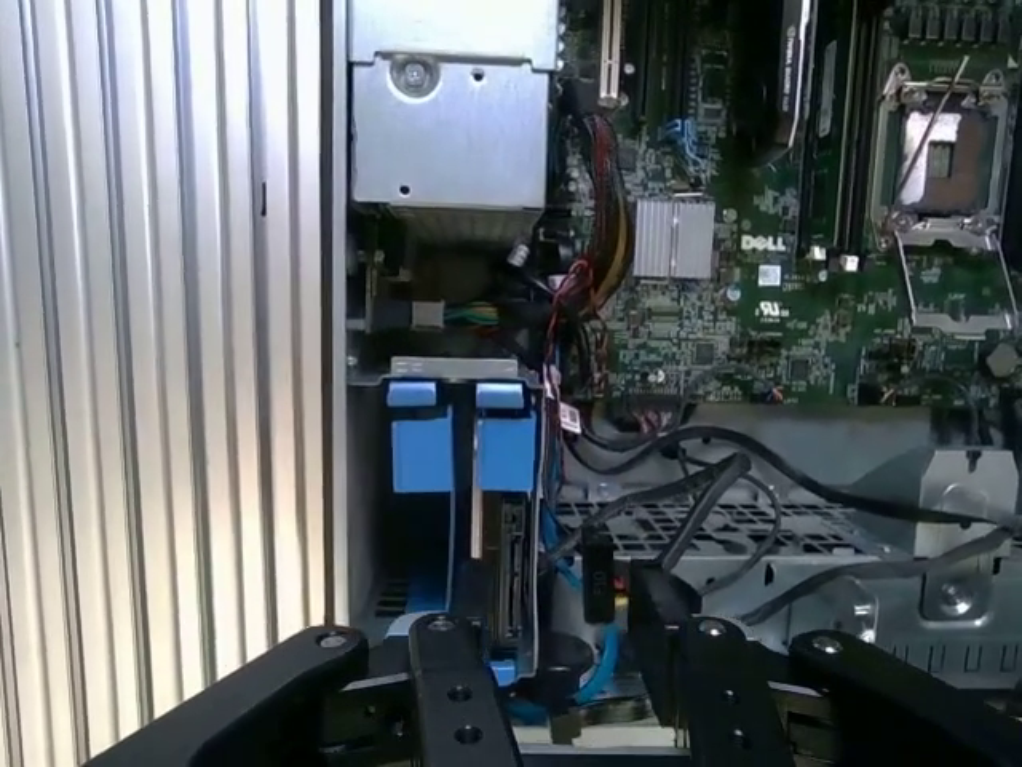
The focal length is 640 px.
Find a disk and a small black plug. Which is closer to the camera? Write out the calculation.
Disk: at (511, 563), depth: about 23.4 cm
Small black plug: at (594, 566), depth: about 17.3 cm
Compare the depths: 17.3 < 23.4
Closer to the camera: small black plug
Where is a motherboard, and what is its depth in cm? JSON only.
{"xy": [767, 288], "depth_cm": 36.1}
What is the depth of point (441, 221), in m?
0.236
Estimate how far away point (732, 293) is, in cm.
35.2
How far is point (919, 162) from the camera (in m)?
0.356
